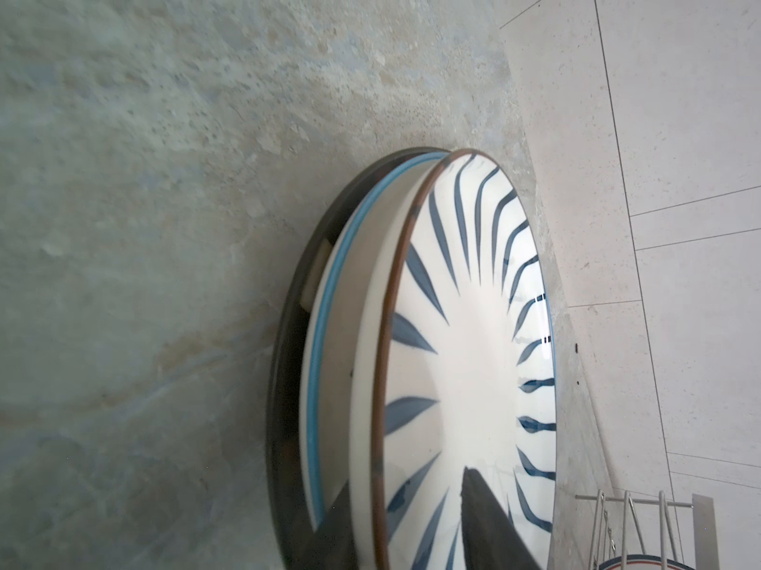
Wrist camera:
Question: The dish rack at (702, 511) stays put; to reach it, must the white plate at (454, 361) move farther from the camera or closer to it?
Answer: Farther

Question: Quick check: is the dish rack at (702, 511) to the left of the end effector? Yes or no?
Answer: No

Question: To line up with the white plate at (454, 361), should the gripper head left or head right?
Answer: Right

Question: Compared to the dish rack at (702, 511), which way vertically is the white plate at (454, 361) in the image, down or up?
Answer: Up

